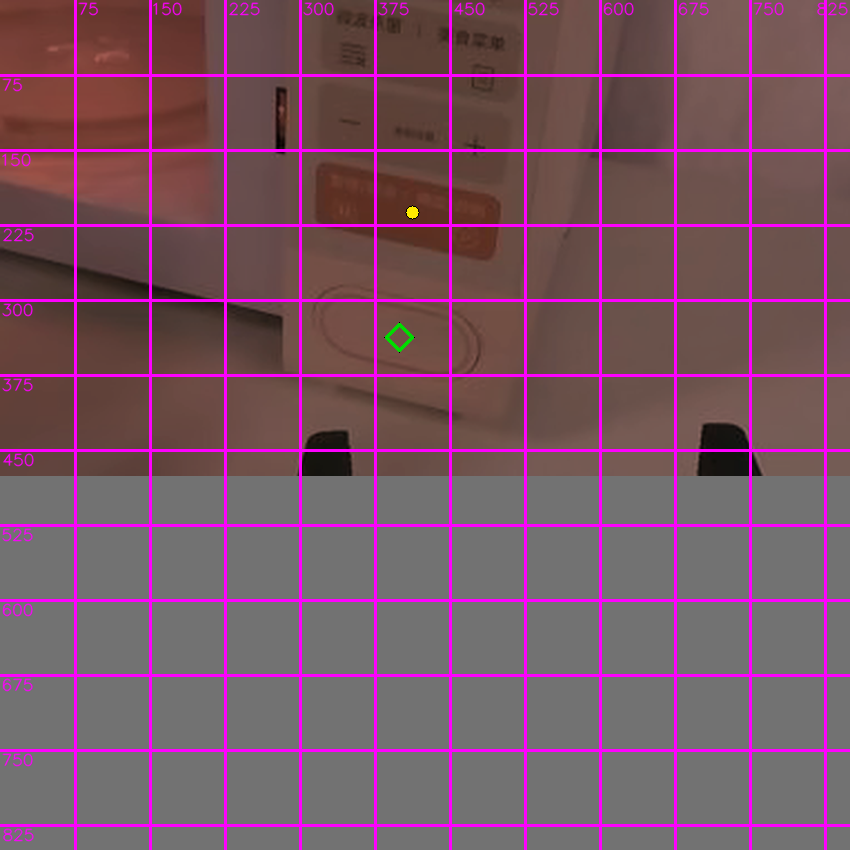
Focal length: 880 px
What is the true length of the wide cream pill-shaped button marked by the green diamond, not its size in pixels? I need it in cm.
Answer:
5.8 centimetres.
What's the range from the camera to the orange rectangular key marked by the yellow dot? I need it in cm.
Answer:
27.1 centimetres.
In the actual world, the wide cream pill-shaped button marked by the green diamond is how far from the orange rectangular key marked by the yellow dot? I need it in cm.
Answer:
4.8 centimetres.
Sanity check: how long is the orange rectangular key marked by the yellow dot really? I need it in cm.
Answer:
5.9 centimetres.
